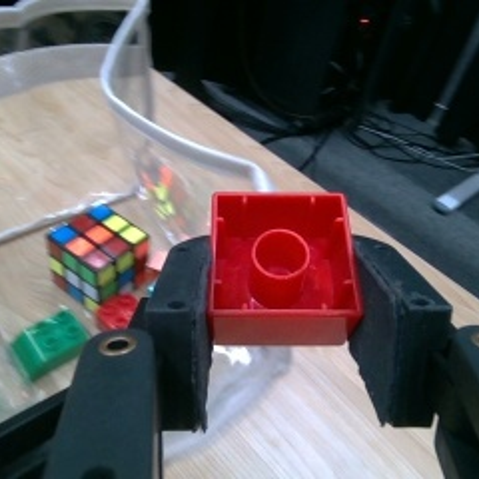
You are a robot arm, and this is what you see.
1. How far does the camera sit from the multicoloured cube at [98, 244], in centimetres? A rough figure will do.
Roughly 33 cm from the viewpoint.
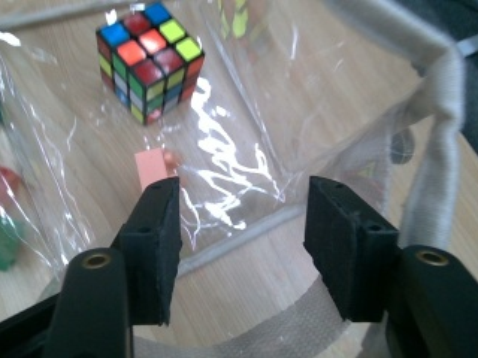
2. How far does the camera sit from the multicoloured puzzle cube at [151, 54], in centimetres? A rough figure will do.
Roughly 23 cm from the viewpoint.
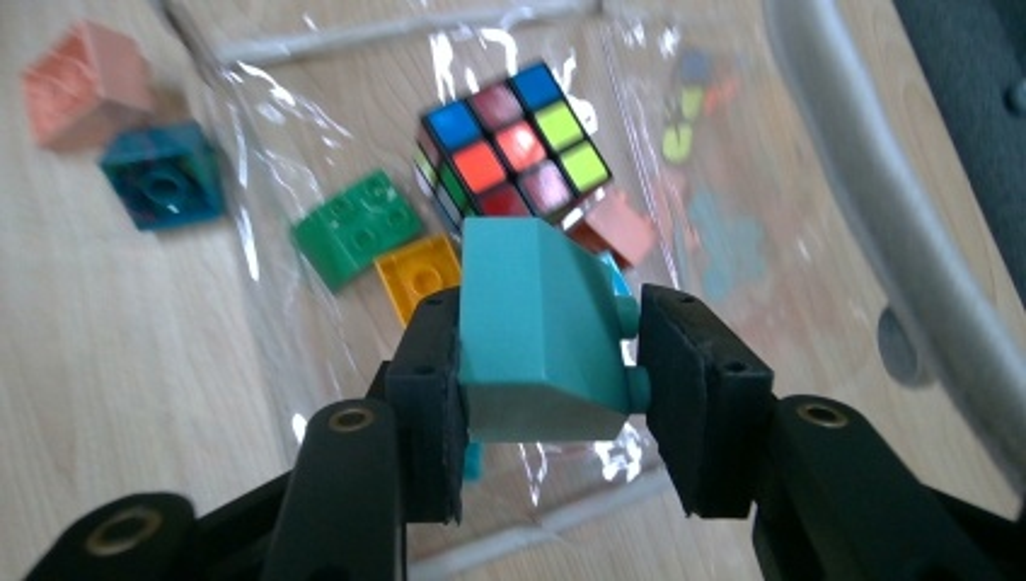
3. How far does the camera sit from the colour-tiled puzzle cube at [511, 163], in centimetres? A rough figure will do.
Roughly 19 cm from the viewpoint.
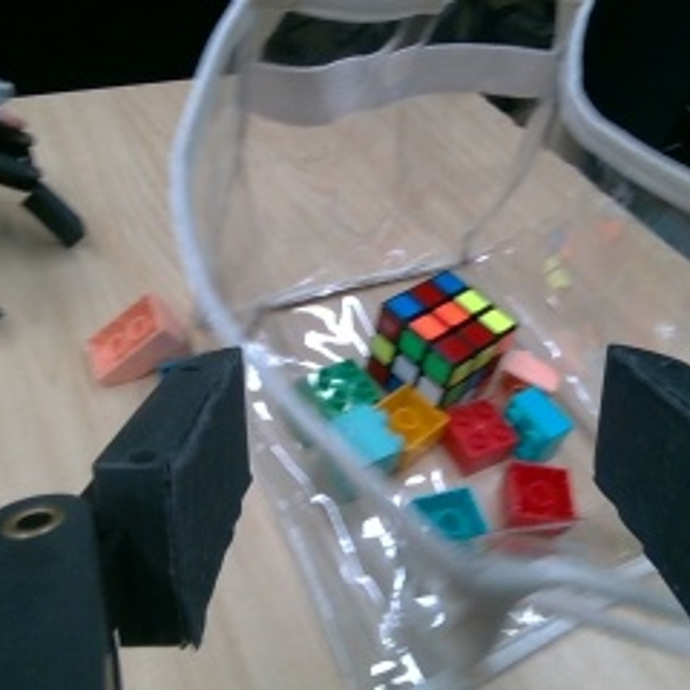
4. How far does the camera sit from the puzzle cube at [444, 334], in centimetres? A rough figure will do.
Roughly 33 cm from the viewpoint.
